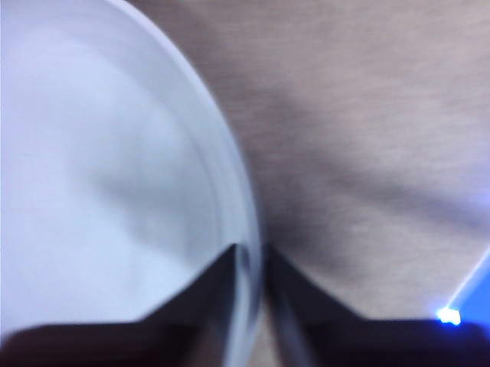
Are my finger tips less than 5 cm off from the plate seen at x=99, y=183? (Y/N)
N
